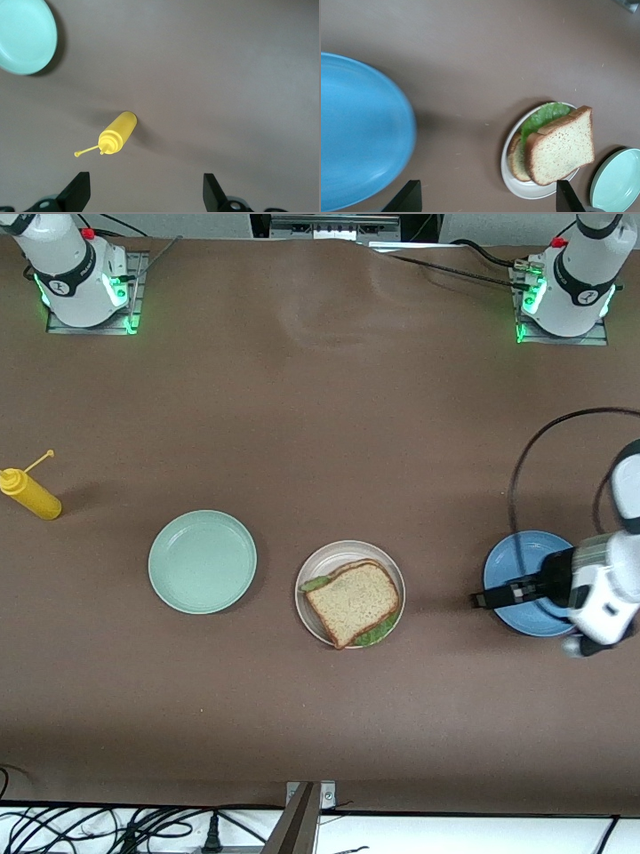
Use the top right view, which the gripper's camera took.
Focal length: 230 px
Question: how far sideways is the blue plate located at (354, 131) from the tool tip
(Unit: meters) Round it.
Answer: 0.18 meters left

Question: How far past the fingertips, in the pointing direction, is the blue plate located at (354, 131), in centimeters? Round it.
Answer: 13 centimeters

